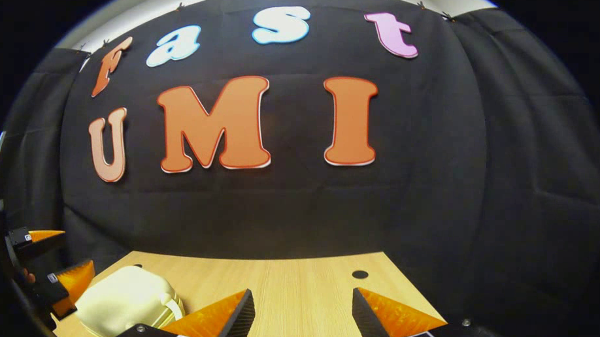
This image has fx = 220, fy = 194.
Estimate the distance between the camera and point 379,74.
Around 562 millimetres.

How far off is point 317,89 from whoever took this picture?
563 millimetres, roughly.

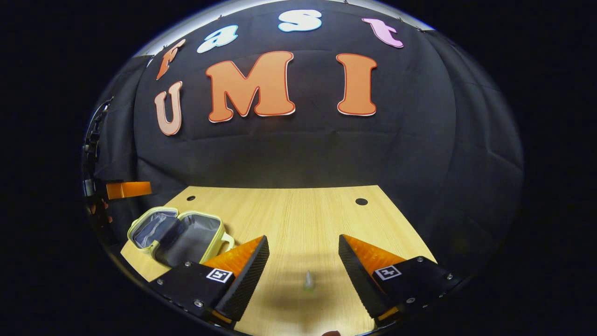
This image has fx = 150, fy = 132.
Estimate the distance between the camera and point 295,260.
Around 329 millimetres.

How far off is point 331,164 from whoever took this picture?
613 millimetres, roughly.

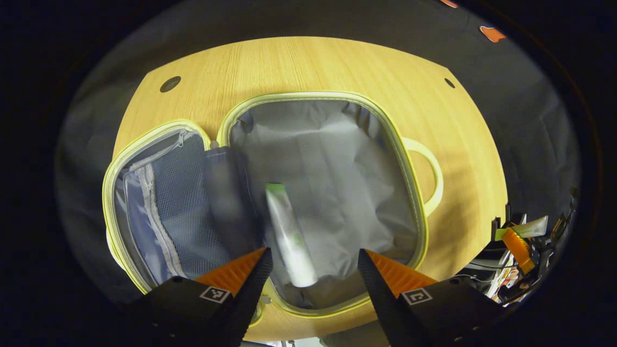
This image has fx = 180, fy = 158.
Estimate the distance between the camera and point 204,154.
Around 165 millimetres.

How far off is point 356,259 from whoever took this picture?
222 millimetres, roughly.

